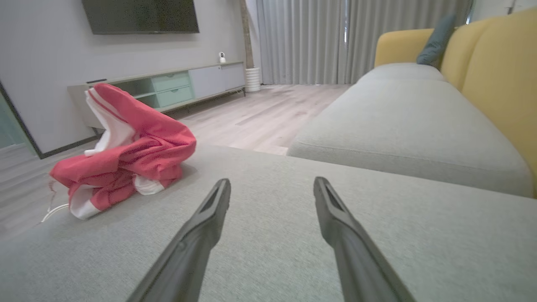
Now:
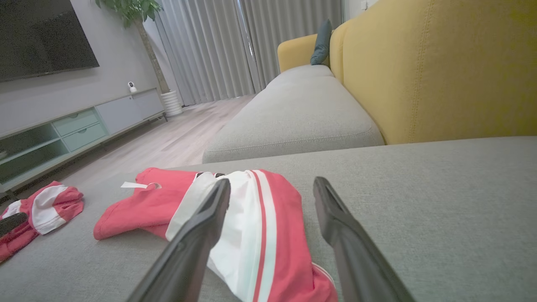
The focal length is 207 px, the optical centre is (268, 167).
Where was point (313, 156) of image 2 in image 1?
[465, 195]
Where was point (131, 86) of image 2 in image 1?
[222, 57]
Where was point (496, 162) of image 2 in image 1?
out of view
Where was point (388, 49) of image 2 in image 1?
out of view
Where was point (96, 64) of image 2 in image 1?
[197, 31]
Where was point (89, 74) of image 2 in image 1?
[190, 39]
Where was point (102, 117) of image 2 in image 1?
[193, 81]
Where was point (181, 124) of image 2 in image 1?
[258, 102]
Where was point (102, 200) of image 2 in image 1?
[199, 173]
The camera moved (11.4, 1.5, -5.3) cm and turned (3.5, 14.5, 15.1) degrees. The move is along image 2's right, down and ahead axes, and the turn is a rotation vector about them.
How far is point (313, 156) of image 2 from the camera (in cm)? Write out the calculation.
Same point in image 1: (465, 195)
Lens distortion: too large to triangulate
Depth ≈ 38.9 cm
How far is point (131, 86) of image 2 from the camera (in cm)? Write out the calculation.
Same point in image 1: (222, 57)
Lens distortion: small
Without the rotation = (222, 57) rotated by (-3.5, -14.5, -15.1) degrees = (136, 85)
Disparity in x = 136 - 131 = 5 px, too small to triangulate
Depth ≈ 284.2 cm
